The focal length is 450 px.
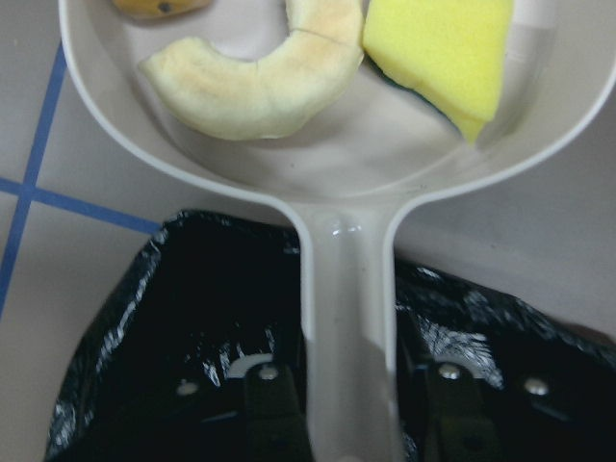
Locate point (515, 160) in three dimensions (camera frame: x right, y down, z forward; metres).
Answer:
(0.070, -0.024, 0.158)

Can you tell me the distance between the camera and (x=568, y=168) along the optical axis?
326 millimetres

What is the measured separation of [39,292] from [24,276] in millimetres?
16

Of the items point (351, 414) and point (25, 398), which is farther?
point (25, 398)

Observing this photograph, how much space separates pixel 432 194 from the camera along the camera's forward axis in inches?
5.74

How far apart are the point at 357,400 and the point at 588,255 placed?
273mm

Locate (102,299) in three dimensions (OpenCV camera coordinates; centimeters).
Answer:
(-15.8, 5.2, 33.2)

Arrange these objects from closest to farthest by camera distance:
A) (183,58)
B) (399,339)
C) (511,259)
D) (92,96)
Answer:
(399,339)
(92,96)
(183,58)
(511,259)

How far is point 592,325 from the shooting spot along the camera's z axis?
0.33 meters

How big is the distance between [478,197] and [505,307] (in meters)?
0.08

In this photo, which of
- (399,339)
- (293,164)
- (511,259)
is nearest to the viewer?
(399,339)

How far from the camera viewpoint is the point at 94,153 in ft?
1.08

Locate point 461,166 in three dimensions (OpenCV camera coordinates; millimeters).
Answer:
(65, -28, 201)

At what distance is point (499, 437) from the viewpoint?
0.300 ft

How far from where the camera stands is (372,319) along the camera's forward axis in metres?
0.13

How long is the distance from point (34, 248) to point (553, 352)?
0.37 m

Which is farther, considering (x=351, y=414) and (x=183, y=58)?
(x=183, y=58)

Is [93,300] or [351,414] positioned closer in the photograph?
[351,414]

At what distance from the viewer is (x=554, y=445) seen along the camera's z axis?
89 mm

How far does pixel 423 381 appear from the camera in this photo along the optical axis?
108 mm

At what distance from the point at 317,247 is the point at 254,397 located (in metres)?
0.06

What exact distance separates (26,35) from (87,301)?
0.20 metres

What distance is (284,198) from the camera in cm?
14.5
